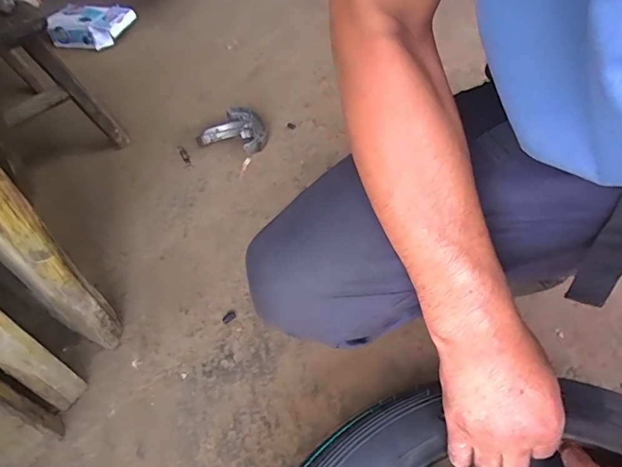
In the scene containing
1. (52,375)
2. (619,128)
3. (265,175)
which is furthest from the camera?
(265,175)

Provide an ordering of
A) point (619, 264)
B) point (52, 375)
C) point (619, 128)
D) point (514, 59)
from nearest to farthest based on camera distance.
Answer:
point (619, 128)
point (514, 59)
point (619, 264)
point (52, 375)

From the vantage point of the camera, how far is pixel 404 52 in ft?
1.013

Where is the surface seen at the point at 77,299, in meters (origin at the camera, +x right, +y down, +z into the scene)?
(-0.283, 0.080, 0.545)

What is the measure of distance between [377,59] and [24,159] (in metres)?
0.970

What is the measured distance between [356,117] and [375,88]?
0.027m

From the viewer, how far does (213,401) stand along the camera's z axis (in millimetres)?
586

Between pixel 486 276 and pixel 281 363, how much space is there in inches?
14.00

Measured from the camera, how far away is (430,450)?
402 mm

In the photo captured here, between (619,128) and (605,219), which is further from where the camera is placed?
(605,219)

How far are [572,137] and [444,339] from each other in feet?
0.565

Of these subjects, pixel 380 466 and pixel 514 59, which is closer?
pixel 514 59

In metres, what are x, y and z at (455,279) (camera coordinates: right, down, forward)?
(0.106, 0.034, 0.331)

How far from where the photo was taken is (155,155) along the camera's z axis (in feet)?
3.608

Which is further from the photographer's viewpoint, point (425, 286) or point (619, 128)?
point (425, 286)

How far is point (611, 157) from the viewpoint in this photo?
9.68 inches

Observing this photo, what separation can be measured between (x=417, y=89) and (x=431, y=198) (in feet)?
0.256

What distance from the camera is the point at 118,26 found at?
126.3 cm

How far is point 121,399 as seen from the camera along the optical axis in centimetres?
59.3

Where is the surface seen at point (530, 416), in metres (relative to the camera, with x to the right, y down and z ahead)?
(0.165, 0.138, 0.340)

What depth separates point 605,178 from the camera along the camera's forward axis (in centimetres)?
27.0

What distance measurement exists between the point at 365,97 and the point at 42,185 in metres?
0.748

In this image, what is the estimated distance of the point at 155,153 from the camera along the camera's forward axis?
1.106 metres
